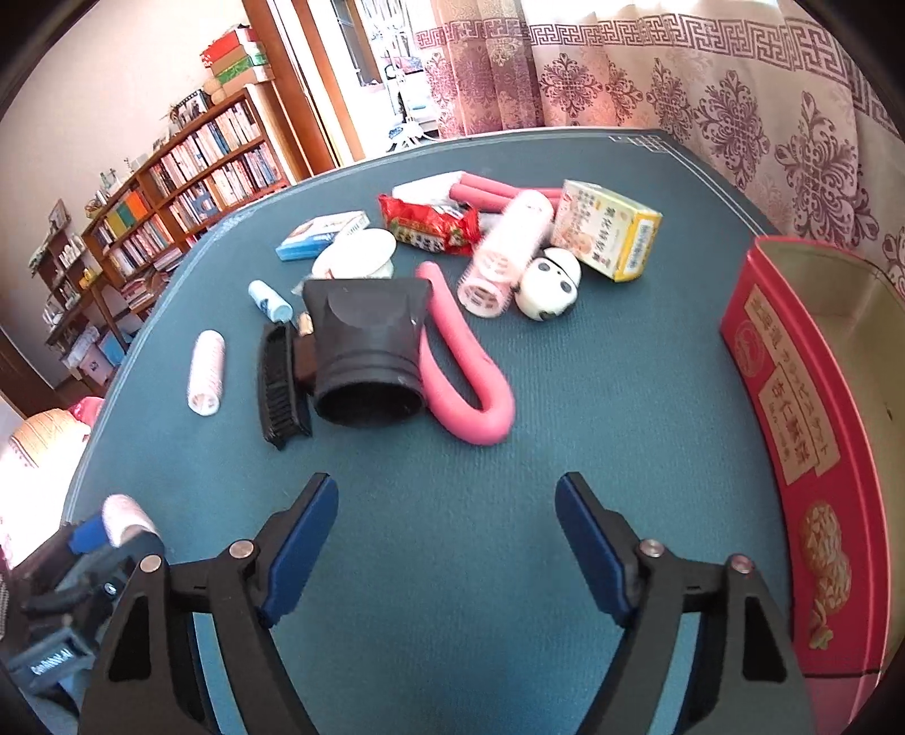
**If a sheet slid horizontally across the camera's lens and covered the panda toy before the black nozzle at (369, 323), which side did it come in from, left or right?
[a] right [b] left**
a

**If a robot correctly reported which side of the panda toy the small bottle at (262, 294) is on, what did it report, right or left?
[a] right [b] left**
b

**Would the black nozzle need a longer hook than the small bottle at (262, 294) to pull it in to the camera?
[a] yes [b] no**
b

